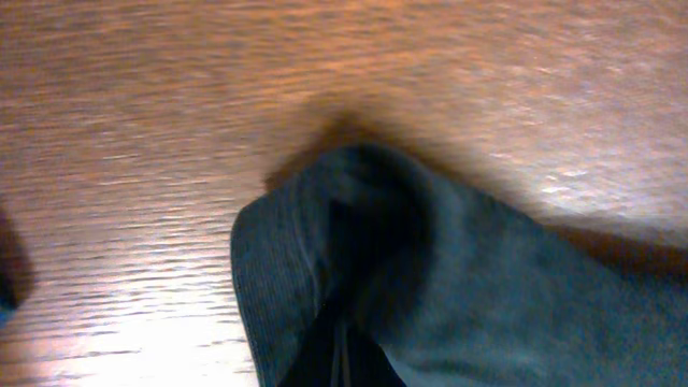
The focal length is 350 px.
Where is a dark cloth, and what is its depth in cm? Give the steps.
Location: (410, 288)
Edge pixels: (232, 266), (603, 266)
Apparent span = 603 - 232 = 371 px
True span ≈ 9.8 cm
Depth = focal length × true span / apparent span = 350 × 9.8 / 371 = 9.2 cm
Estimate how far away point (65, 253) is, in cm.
9.5
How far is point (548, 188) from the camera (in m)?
0.086
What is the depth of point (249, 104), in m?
0.083
